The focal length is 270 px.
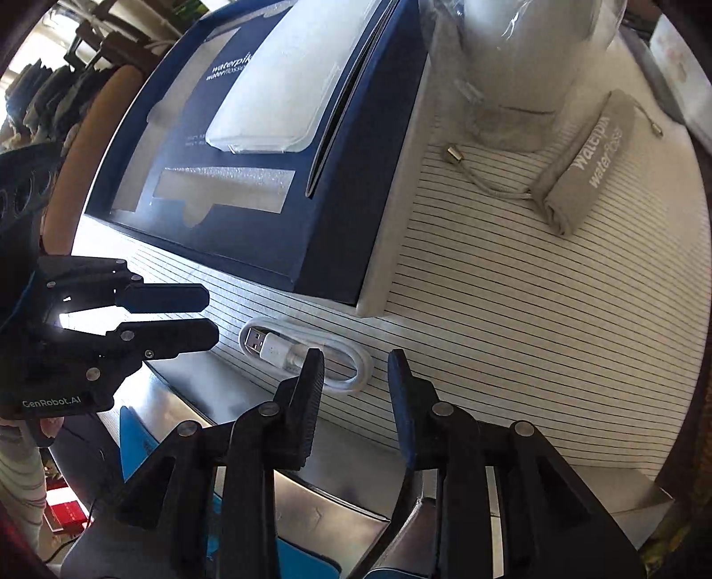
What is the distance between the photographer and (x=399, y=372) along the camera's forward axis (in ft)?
0.334

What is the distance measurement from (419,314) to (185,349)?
12.0 centimetres

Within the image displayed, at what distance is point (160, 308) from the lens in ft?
0.455

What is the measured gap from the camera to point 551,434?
96 mm

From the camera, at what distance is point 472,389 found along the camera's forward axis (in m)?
0.112

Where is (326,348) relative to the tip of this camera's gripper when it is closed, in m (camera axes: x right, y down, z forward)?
(-0.015, -0.006, 0.005)

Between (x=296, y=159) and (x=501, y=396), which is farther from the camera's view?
(x=501, y=396)

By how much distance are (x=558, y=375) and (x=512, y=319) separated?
1.54 inches

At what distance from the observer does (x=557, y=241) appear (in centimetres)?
10.6

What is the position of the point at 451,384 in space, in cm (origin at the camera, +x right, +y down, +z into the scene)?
(4.5, 4.5, 11.6)

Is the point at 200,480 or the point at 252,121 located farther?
the point at 252,121

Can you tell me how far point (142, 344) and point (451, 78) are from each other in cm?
18.2

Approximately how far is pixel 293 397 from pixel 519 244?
117mm

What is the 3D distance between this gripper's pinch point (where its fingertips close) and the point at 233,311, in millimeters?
82

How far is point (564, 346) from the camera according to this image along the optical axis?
0.329ft

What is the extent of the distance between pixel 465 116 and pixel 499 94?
2.6 centimetres

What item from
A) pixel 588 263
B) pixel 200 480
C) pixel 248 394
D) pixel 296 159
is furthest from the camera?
pixel 248 394

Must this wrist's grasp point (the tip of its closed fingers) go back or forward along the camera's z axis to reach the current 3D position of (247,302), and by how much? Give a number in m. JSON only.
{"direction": "forward", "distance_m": 0.024}

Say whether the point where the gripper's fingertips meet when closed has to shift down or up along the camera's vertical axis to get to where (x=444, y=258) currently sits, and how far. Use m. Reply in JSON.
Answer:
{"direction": "up", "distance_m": 0.050}

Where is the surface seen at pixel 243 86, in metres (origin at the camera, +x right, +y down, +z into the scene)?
(-0.041, -0.074, 0.076)

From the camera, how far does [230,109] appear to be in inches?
3.00

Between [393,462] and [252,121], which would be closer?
[252,121]

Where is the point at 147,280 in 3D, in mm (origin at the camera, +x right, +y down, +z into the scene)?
(-182, -5, 192)

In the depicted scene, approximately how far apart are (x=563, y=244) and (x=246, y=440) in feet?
0.498

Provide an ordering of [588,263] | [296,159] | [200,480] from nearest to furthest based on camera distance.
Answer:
[200,480], [296,159], [588,263]

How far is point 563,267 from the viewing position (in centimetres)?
10.4

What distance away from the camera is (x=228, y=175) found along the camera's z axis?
0.257 feet
